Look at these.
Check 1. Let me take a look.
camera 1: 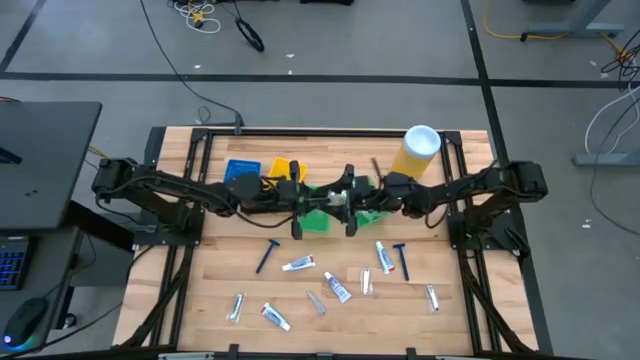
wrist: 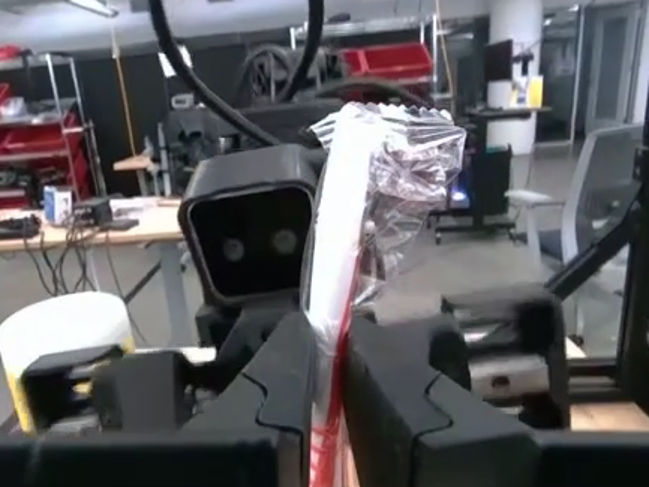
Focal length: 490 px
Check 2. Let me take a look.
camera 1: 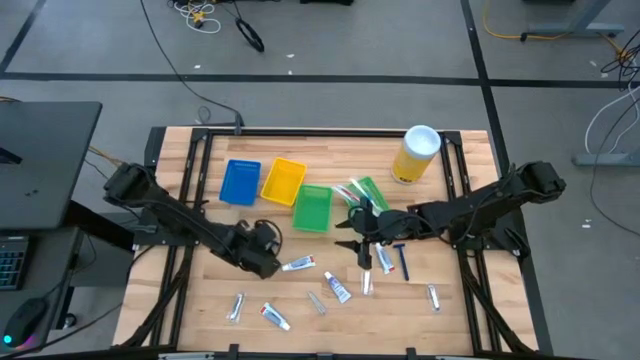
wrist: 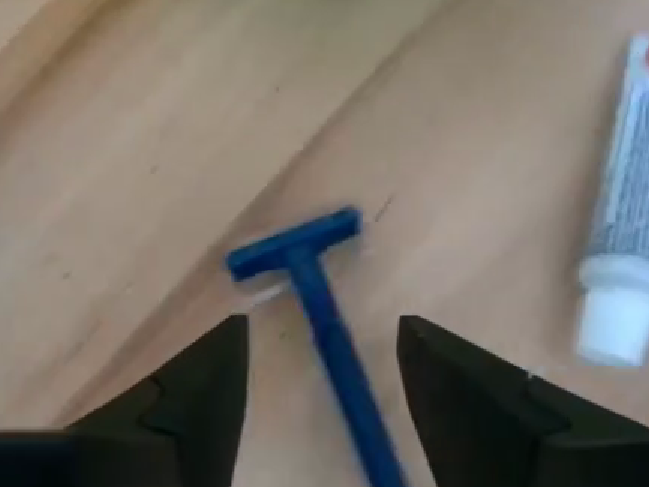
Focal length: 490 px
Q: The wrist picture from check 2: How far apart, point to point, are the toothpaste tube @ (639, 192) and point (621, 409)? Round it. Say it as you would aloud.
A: seven centimetres
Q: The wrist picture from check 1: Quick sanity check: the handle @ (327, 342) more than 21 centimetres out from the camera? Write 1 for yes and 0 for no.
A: 0
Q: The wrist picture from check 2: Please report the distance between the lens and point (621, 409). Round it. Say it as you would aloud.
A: fifteen centimetres
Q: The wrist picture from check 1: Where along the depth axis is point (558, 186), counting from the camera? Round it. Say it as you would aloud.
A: three hundred ninety-five centimetres
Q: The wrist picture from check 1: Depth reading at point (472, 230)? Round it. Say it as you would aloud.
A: three hundred ninety-five centimetres
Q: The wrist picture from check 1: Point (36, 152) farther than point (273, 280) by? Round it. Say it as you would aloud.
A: four hundred centimetres
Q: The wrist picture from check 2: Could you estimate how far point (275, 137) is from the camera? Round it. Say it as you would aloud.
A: fifteen centimetres
